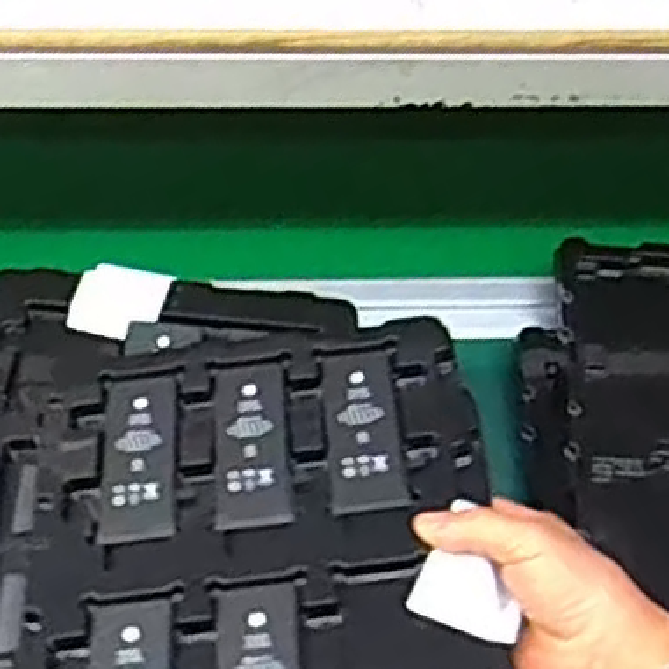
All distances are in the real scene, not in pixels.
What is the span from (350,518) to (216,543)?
2.56 inches

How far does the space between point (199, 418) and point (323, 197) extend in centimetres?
35.0

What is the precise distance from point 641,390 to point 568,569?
0.614ft

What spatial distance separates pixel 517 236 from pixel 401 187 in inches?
6.50

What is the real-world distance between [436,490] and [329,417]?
0.07m

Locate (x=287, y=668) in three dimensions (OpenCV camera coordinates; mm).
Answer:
(-20, 146, 524)

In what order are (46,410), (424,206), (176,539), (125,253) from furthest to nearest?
1. (424,206)
2. (125,253)
3. (46,410)
4. (176,539)

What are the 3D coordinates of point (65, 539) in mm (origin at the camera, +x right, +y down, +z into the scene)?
(-129, 98, 573)

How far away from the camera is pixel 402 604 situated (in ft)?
1.77

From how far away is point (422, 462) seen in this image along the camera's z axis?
58.4 cm

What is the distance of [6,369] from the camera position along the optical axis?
66.1 centimetres

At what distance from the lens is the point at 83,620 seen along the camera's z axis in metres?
0.55

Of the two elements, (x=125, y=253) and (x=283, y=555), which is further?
(x=125, y=253)

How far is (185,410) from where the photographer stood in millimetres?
614

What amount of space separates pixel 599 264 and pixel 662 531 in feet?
0.56

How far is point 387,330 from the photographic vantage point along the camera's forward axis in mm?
638

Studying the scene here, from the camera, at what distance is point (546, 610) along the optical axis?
522 mm

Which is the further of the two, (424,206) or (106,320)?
(424,206)

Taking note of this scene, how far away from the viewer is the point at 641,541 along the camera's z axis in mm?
626

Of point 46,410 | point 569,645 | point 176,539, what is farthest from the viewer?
point 46,410

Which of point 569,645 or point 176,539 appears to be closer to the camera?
point 569,645

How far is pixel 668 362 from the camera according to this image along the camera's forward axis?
0.70 m

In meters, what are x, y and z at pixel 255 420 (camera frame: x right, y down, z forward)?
(-0.041, 0.044, 0.606)
